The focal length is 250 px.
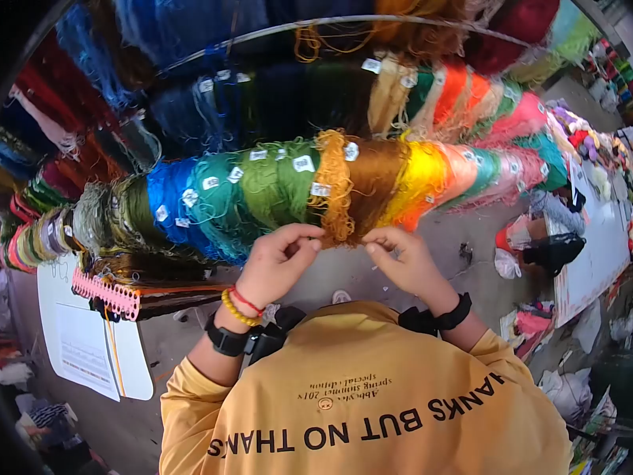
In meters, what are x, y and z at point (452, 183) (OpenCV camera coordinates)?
(0.192, -0.079, 0.303)

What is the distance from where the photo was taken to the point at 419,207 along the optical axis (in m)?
0.379

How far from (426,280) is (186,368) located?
326mm

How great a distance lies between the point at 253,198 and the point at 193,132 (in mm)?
208

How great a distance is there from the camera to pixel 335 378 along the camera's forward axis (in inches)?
7.77

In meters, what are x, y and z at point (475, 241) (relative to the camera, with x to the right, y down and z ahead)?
(1.032, 0.018, 1.348)

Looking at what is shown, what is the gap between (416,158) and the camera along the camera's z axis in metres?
0.291

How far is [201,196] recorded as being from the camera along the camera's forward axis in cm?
29.8

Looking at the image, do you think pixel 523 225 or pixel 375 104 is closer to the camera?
pixel 375 104

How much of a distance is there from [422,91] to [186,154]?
0.442 meters

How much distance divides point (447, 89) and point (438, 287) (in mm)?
327

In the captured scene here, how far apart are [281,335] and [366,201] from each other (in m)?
0.220

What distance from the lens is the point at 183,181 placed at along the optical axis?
11.51 inches

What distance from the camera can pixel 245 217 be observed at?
1.121 ft

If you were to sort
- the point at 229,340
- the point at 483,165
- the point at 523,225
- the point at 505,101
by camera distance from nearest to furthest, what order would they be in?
the point at 229,340
the point at 483,165
the point at 505,101
the point at 523,225

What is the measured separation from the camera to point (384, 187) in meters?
0.313

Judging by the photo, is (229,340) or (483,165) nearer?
(229,340)

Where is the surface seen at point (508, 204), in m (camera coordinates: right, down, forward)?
(0.385, -0.071, 0.377)

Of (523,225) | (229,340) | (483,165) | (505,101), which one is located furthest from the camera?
(523,225)

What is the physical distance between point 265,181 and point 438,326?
294 millimetres

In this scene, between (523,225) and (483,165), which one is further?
(523,225)

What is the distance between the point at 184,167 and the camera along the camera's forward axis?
0.303 metres

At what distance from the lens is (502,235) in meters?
1.246
